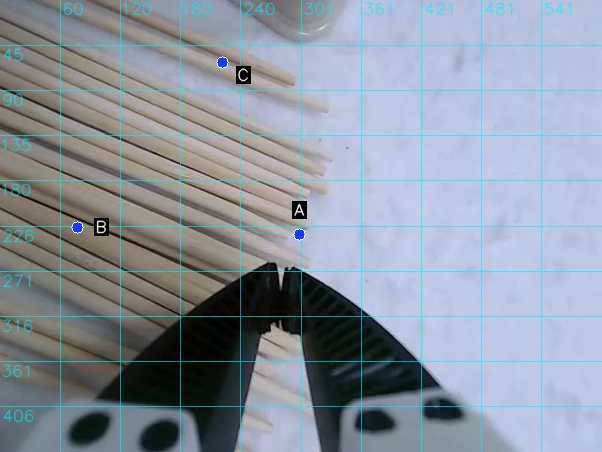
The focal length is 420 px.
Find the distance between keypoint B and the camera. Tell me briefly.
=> Roughly 6.8in.
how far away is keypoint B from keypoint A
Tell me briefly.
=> About 3.6in apart.
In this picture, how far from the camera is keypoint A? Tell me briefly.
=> Maybe 7.6in.
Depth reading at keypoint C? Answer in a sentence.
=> Its depth is about 7.8in.
